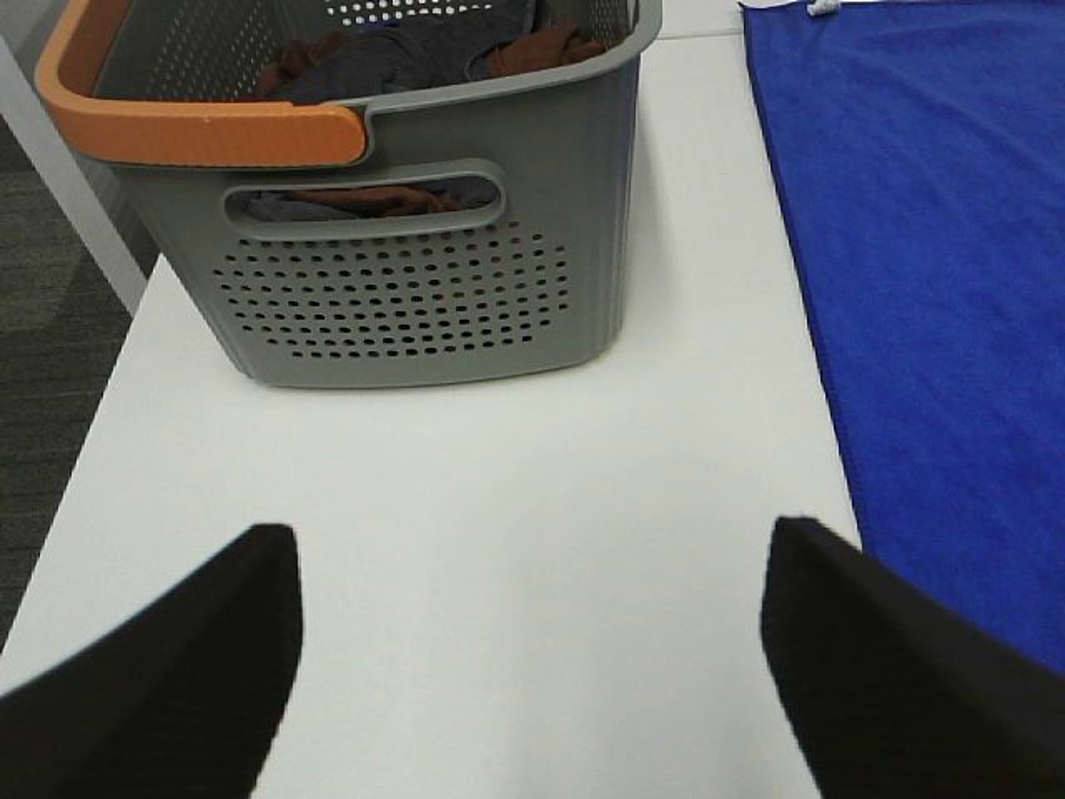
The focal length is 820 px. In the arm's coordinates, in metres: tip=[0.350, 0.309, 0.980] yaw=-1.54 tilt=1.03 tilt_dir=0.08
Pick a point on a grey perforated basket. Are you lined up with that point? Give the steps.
Grey perforated basket: at (418, 283)
Where the gripper would land if lowered vertically: below the picture
Gap right in the picture ≈ -0.063 m
Gap up in the picture ≈ 0.223 m
Picture right, in the arm's axes = (cos(yaw), sin(yaw)) = (cos(-1.54), sin(-1.54)) = (0.031, -1.000)
Picture up, in the arm's axes = (-sin(yaw), cos(yaw)) = (1.000, 0.031)
Move = gap right × picture right + gap up × picture up = -0.063 × (0.031, -1.000) + 0.223 × (1.000, 0.031) = (0.221, 0.070) m
Target = tip + move = (0.350, 0.309) + (0.221, 0.070) = (0.571, 0.379) m
Length of the move = √(0.221² + 0.070²) = 0.232 m
Lined up (within 0.02 m)? 0.232 ≥ 0.02, so no
